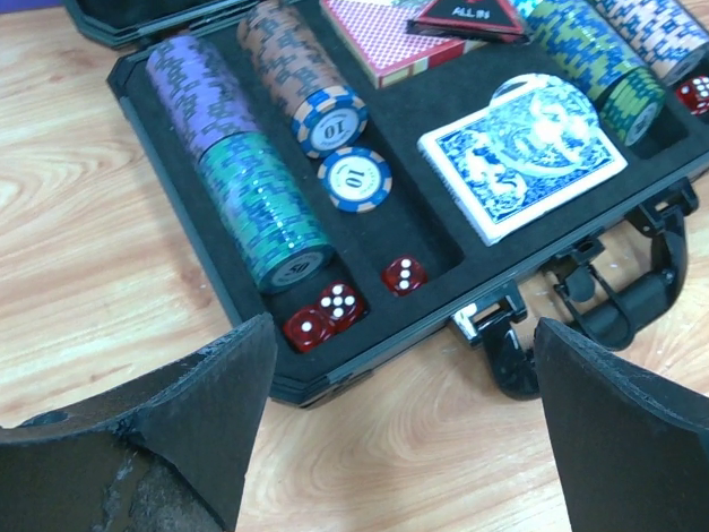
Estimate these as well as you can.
(1) Give me the depth of the surface at (129, 513).
Solution: About 7.4 cm.
(2) Please give distance of the surface at (356, 82) from the surface at (465, 248).
Solution: About 11.1 cm.
(3) The surface at (465, 248) — depth?
Solution: About 23.0 cm.
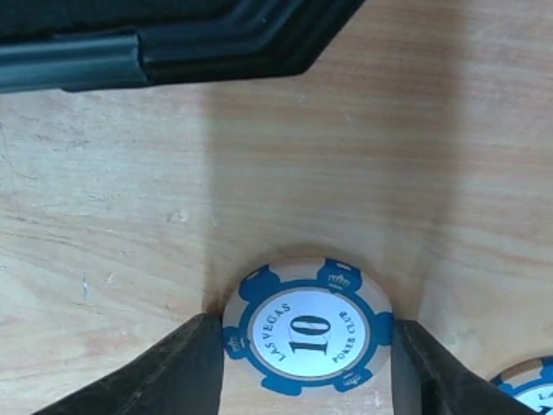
(4) Give me the depth of the surface at (456, 269).
Solution: About 13.9 cm.
(5) Please give distance of the surface at (529, 250) from the surface at (176, 78).
Solution: About 9.6 cm.
(6) The surface at (176, 78) — depth?
Solution: About 6.8 cm.
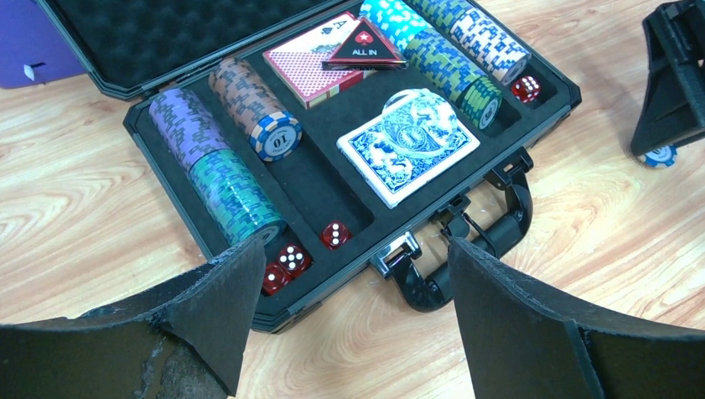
(7) Give me the depth of the surface at (310, 258).
Solution: About 25.0 cm.
(8) Please give distance of the surface at (328, 377) from the surface at (593, 132).
Solution: About 34.2 cm.
(9) The surface at (593, 132) — depth?
Solution: About 35.9 cm.
